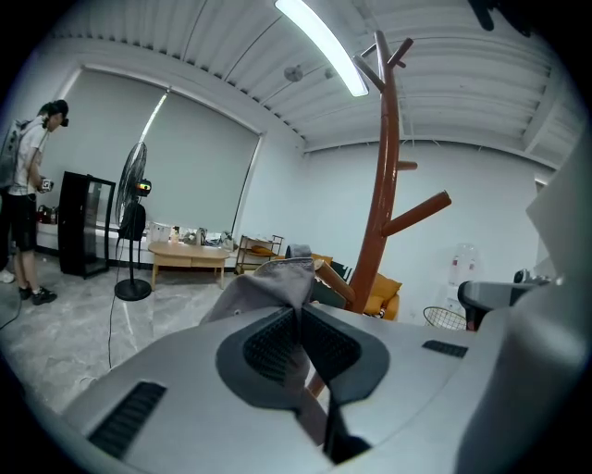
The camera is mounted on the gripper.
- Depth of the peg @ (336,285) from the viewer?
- I'd say 6.7in.
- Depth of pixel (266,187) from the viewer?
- I'd say 95.1in.
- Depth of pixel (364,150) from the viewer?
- I'd say 78.7in.
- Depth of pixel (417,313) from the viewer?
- I'd say 50.5in.
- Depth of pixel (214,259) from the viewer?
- I'd say 59.8in.
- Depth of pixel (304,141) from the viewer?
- I'd say 105.2in.
